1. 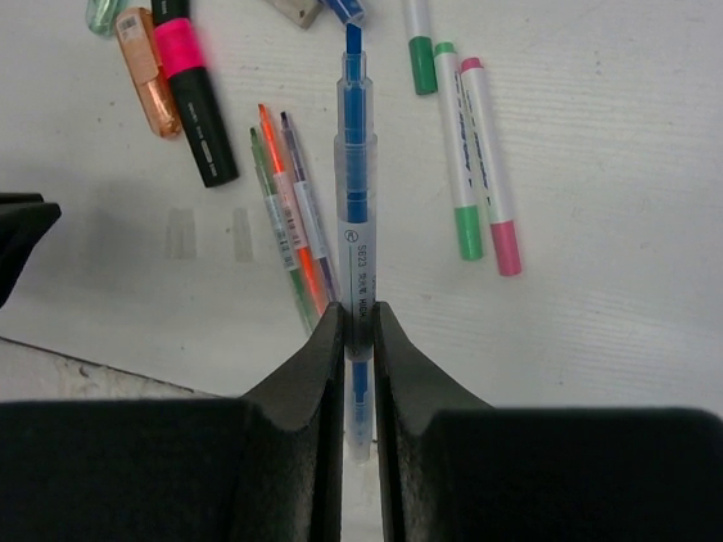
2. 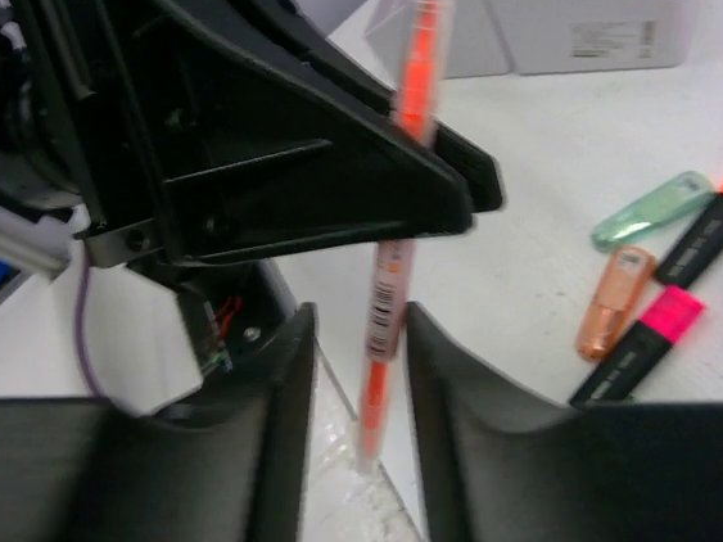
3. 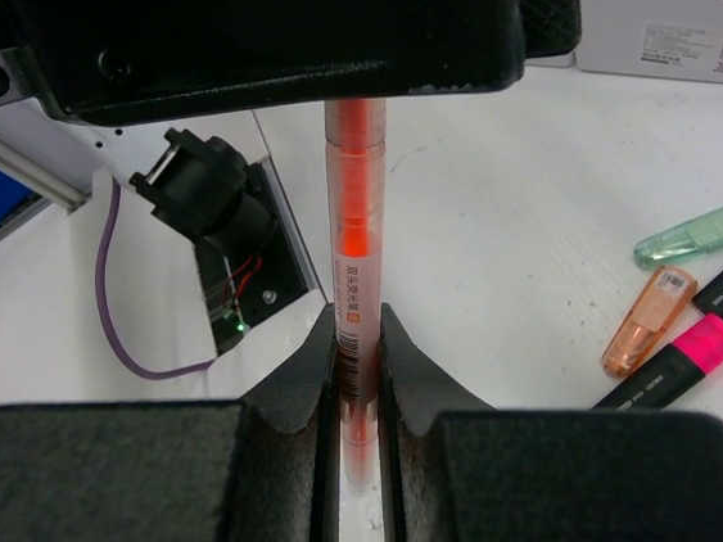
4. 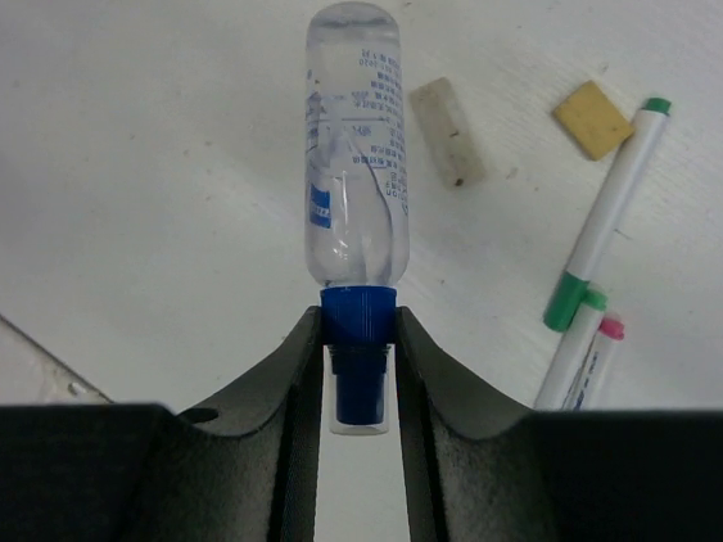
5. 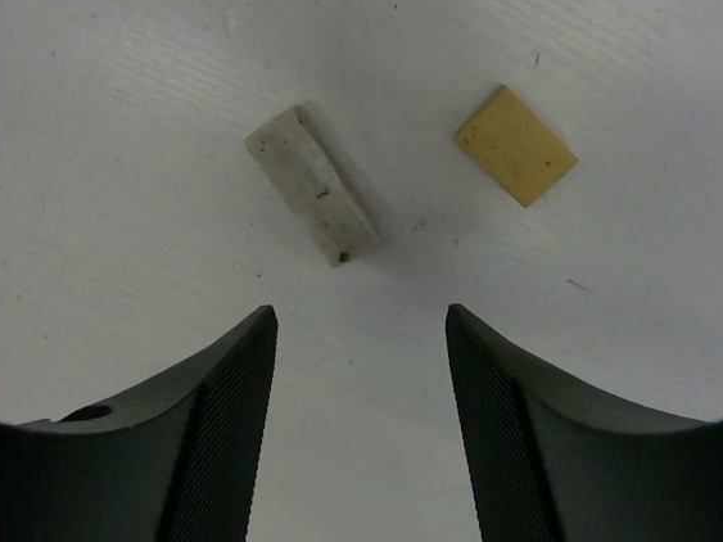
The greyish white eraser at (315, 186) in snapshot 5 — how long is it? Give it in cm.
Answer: 5.2 centimetres
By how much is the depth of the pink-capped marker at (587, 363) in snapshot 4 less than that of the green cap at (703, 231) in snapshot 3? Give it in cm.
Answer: 8.4 centimetres
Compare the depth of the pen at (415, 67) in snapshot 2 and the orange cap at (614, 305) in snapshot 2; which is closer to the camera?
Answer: the pen
